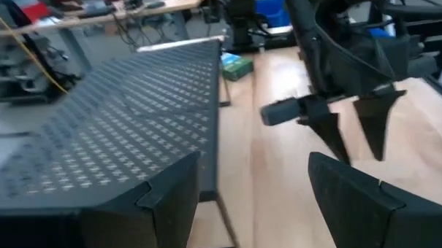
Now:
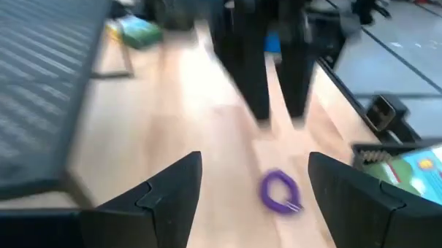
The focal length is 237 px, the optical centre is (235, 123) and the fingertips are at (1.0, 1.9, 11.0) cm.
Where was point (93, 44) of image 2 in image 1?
[217, 80]
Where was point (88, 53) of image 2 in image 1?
[215, 88]
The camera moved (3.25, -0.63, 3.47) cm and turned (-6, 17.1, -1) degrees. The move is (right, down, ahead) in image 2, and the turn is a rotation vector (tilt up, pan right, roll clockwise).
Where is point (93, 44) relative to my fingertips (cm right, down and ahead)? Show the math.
Match in image 1: (217, 80)
Lens distortion: small
With the camera's turn undone = (217, 80) rotated by (6, -17.1, 1) degrees = (141, 48)
Disparity in x = 141 − 93 = 48 px
Pixels from centre = 141 − 235 = -94 px
Depth = (focal length × move right − pixels from centre × move ahead) ÷ disparity = (237 × 3.25 − (-94) × 3.47) ÷ 48 = (770.25 − (-326.18)) ÷ 48 = 1096.43 ÷ 48 = 22.8 cm
Right of the camera ≈ -13.8 cm
Down from the camera ≈ -7.7 cm
From the fingertips = (right, down, depth) − fingertips = (-13.8, -7.7, 22.8) − (1.0, 1.9, 11.0) = (-14.8, -9.6, 11.8) cm
Between the fingers? no
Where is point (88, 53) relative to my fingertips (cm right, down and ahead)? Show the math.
Match in image 1: (215, 88)
Lens distortion: small
With the camera's turn undone = (215, 88) rotated by (6, -17.1, 1) degrees = (139, 57)
Disparity in x = 139 − 88 = 51 px
Pixels from centre = 139 − 235 = -96 px
Depth = (focal length × move right − pixels from centre × move ahead) ÷ disparity = (237 × 3.25 − (-96) × 3.47) ÷ 51 = (770.25 − (-333.12)) ÷ 51 = 1103.37 ÷ 51 = 21.6 cm
Right of the camera ≈ -13.6 cm
Down from the camera ≈ -6.4 cm
From the fingertips = (right, down, depth) − fingertips = (-13.6, -6.4, 21.6) − (1.0, 1.9, 11.0) = (-14.6, -8.3, 10.6) cm
Between the fingers? no
